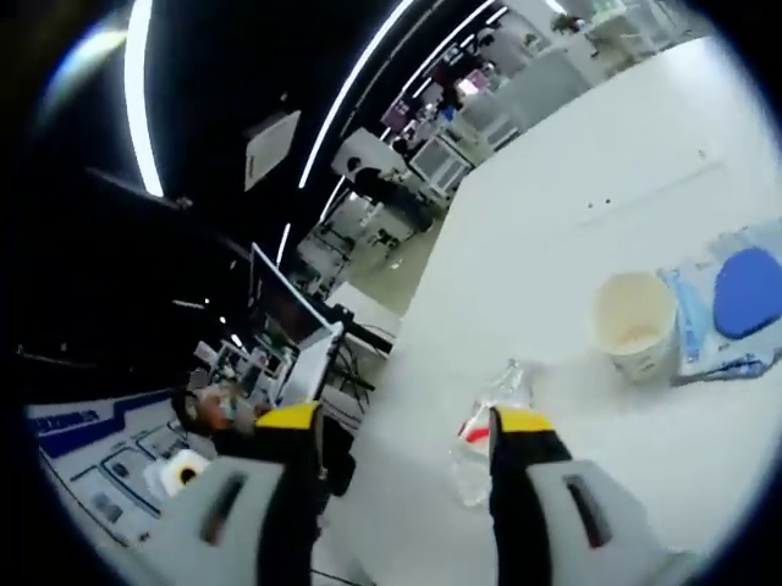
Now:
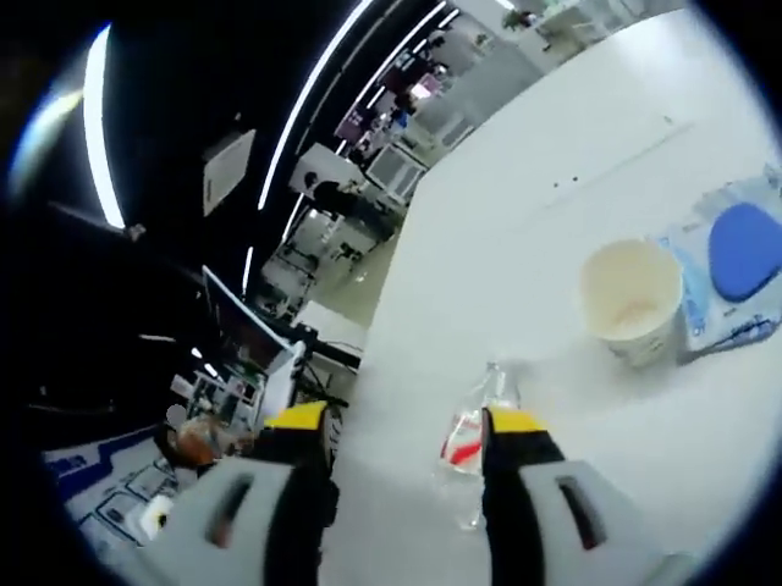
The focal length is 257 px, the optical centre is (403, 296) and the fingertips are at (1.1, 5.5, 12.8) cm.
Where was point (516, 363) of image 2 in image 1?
[532, 364]
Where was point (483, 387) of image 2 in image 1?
[502, 381]
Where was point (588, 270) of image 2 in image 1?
[599, 294]
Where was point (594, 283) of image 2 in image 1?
[604, 306]
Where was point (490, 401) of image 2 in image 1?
[507, 392]
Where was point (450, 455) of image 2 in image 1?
[468, 435]
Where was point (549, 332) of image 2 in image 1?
[565, 341]
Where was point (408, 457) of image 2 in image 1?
[427, 436]
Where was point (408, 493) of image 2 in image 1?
[424, 469]
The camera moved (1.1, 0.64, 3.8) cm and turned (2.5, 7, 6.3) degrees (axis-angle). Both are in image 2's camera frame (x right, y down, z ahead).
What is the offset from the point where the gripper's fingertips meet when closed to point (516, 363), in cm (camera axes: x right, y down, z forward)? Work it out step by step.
Same point in image 1: (532, 364)
Lens distortion: too large to triangulate
Estimated depth: about 23.8 cm
Right of the camera: about 11.5 cm
Down from the camera: about 6.9 cm
Offset = (right, down, depth) - fingertips = (11.5, 6.9, 23.8) - (1.1, 5.5, 12.8) = (10.4, 1.4, 11.0) cm
Would the fingertips close on that exact spot? no
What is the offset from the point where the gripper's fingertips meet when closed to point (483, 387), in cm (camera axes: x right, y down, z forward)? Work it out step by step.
Same point in image 1: (502, 381)
Lens distortion: small
With the camera's turn undone = (502, 381) rotated by (-2.5, -7, -6.3) degrees = (478, 380)
Parallax in y = 380 - 387 = -7 px, too small to triangulate
Estimated depth: about 20.8 cm
Right of the camera: about 7.0 cm
Down from the camera: about 8.0 cm
Offset = (right, down, depth) - fingertips = (7.0, 8.0, 20.8) - (1.1, 5.5, 12.8) = (5.9, 2.5, 8.0) cm
Would the fingertips close on that exact spot? no
